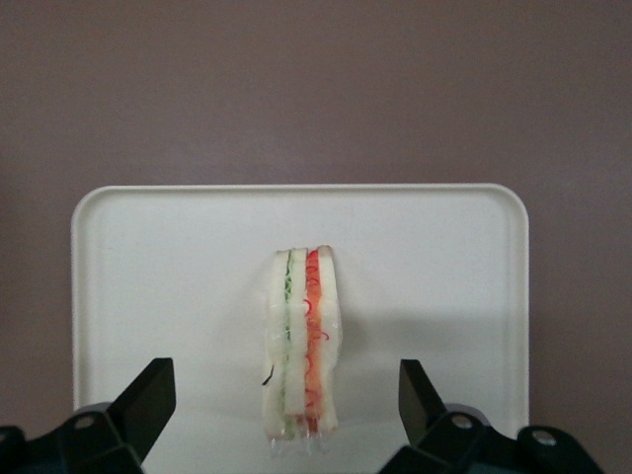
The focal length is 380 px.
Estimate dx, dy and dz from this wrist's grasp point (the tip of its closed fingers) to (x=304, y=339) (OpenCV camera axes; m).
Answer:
(0.003, 0.008, 0.074)

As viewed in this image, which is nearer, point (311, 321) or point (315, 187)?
point (311, 321)

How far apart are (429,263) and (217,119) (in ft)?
0.714

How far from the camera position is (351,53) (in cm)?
32.7

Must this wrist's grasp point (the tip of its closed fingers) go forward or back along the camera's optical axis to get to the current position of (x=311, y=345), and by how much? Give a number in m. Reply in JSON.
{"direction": "forward", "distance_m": 0.074}

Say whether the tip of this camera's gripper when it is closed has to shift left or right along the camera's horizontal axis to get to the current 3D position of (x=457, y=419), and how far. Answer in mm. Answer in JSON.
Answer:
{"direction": "right", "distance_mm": 50}

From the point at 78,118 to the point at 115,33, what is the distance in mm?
79

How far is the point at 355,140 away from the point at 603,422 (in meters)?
0.321

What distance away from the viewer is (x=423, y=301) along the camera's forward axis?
12.78 inches

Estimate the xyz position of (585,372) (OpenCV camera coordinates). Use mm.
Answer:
(229, 112, 327)

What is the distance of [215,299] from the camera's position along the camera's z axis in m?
0.324

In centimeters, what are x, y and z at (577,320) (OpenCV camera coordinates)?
(22.2, 6.7, 32.7)

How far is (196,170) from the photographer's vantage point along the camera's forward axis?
1.072 ft

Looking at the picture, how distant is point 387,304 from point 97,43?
0.334 metres

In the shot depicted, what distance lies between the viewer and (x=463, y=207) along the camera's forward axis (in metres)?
0.325

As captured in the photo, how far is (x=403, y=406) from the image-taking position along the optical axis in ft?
0.461

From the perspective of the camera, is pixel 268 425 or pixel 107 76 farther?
pixel 107 76

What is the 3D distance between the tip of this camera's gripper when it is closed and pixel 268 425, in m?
0.093

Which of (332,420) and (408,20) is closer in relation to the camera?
(332,420)

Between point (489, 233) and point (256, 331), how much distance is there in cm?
21.5

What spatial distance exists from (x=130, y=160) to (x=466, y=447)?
328mm

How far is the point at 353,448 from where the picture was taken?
325 millimetres

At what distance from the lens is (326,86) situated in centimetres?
32.7

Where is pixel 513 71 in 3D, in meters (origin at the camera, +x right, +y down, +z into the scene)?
(0.168, -0.147, 0.328)

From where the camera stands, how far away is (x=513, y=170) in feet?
1.073
